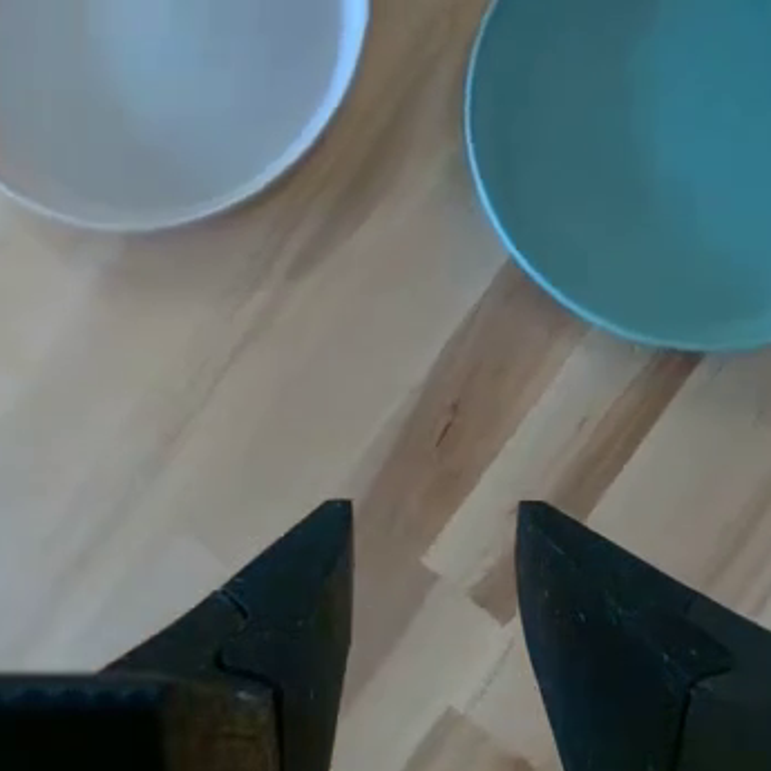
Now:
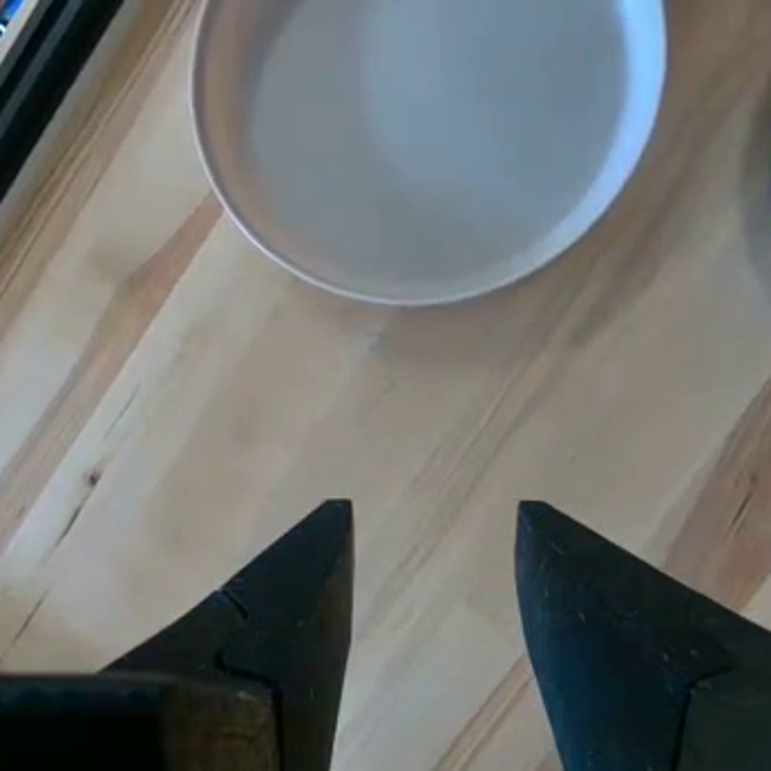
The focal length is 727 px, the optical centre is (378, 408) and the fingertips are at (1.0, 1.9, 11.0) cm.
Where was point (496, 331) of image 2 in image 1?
[217, 266]
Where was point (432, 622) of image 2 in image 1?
[151, 554]
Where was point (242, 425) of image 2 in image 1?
out of view
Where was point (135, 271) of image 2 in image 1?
out of view
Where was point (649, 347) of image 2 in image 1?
[360, 283]
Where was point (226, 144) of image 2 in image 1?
out of view
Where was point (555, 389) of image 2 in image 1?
[273, 323]
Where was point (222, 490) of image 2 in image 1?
out of view
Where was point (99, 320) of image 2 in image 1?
out of view
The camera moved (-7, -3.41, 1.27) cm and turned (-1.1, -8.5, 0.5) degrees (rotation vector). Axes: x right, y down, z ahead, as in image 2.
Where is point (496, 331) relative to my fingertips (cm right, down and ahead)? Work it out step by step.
In image 1: (217, 266)
Lens distortion: small
Corrected for the turn = (217, 266) rotated by (1.1, 8.5, -0.5) degrees = (326, 256)
Parallax in x = 326 − 496 = -170 px
Pixels from centre = 326 − 378 = -52 px
Depth = (focal length × move right − pixels from centre × move ahead) ÷ parallax = (727 × (-7) − (-52) × 1.27) ÷ (-170) = (-5089 − (-66.04)) ÷ (-170) = -5022.96 ÷ (-170) = 29.5 cm
Right of the camera = (x − centre x) × depth ÷ focal length = (496 − 378) × 29.5 ÷ 727 = 4.8 cm
Down from the camera = (y − centre y) × depth ÷ focal length = (331 − 408) × 29.5 ÷ 727 = -3.1 cm
Offset = (right, down, depth) − fingertips = (4.8, -3.1, 29.5) − (1.0, 1.9, 11.0) = (3.8, -5.0, 18.5) cm
Between the fingers? no
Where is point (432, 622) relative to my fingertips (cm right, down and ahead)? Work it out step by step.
In image 1: (151, 554)
Lens distortion: small
Corrected for the turn = (151, 554) rotated by (1.1, 8.5, -0.5) degrees = (267, 536)
Parallax in x = 267 − 432 = -165 px
Pixels from centre = 267 − 378 = -111 px
Depth = (focal length × move right − pixels from centre × move ahead) ÷ parallax = (727 × (-7) − (-111) × 1.27) ÷ (-165) = (-5089 − (-140.97)) ÷ (-165) = -4948.03 ÷ (-165) = 30.0 cm
Right of the camera = (x − centre x) × depth ÷ focal length = (432 − 378) × 30.0 ÷ 727 = 2.2 cm
Down from the camera = (y − centre y) × depth ÷ focal length = (622 − 408) × 30.0 ÷ 727 = 8.8 cm
Offset = (right, down, depth) − fingertips = (2.2, 8.8, 30.0) − (1.0, 1.9, 11.0) = (1.2, 6.9, 19.0) cm
Between the fingers? no
